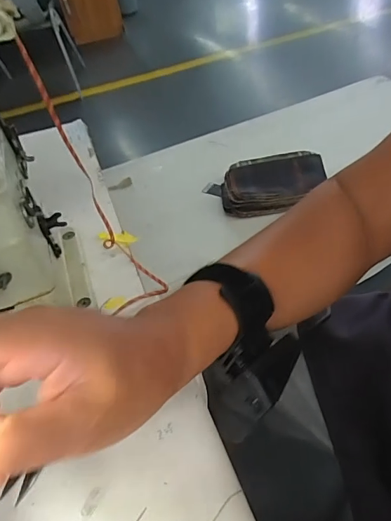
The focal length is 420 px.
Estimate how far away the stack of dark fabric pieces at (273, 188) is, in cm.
88.4
